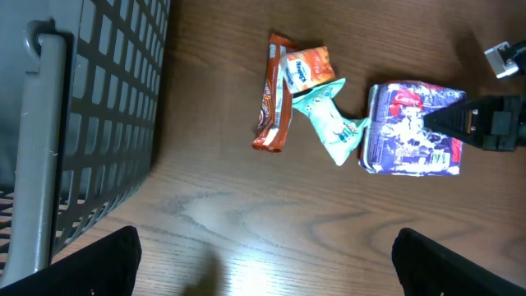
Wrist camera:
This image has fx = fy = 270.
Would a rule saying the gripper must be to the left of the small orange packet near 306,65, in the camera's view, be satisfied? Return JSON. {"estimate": "yes"}
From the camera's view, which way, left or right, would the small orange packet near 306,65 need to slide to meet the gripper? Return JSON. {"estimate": "left"}
